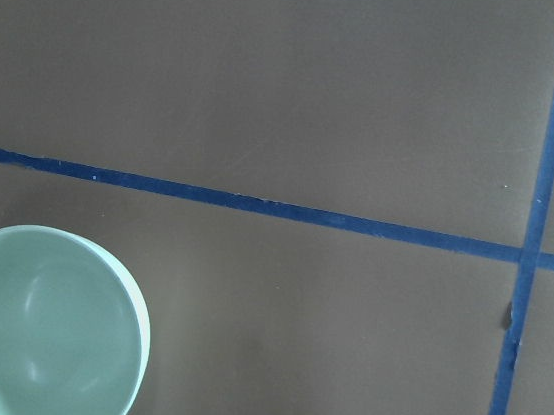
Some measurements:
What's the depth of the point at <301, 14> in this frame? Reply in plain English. The point at <301, 14> has a depth from the camera of 11.9 inches.
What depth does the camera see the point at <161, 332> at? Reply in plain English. Along the camera's viewing axis, the point at <161, 332> is 12.3 inches out.
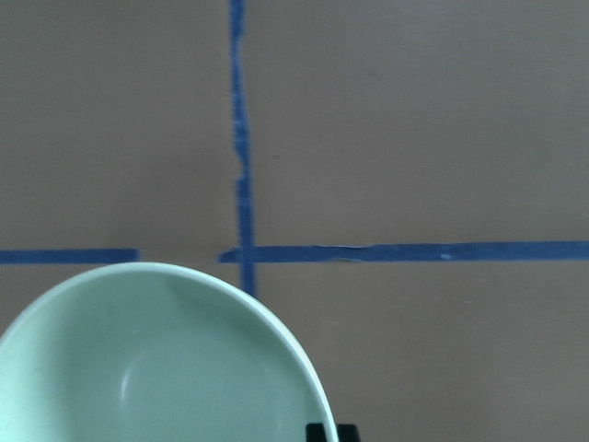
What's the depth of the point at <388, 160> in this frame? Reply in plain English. The point at <388, 160> has a depth from the camera of 9.4 inches.
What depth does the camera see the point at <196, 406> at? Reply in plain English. Along the camera's viewing axis, the point at <196, 406> is 7.5 inches out.
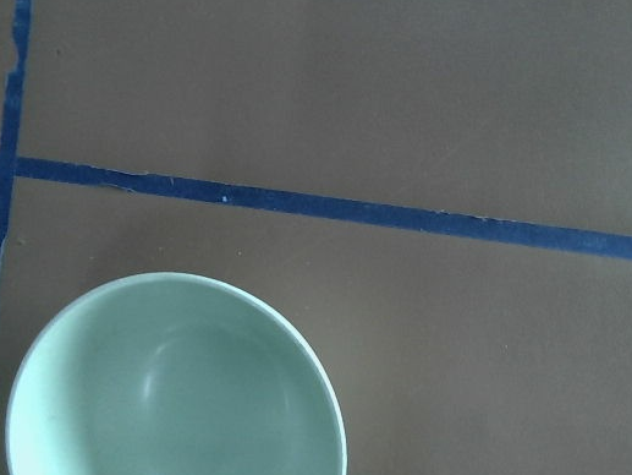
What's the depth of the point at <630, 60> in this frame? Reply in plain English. The point at <630, 60> has a depth from the camera of 9.6 inches.
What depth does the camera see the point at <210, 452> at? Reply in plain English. Along the camera's viewing axis, the point at <210, 452> is 10.1 inches out.
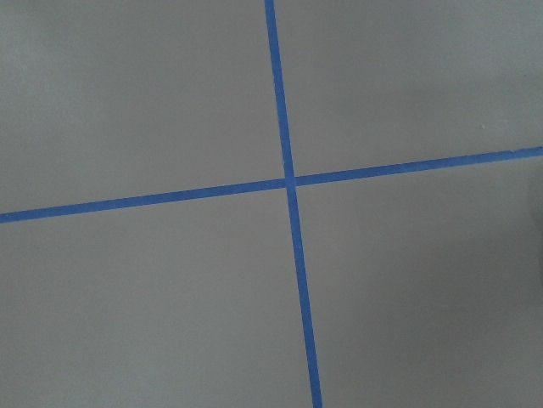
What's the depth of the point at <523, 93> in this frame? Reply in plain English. The point at <523, 93> has a depth from the camera of 16.2 inches.
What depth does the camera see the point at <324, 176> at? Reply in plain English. Along the camera's viewing axis, the point at <324, 176> is 16.3 inches out.
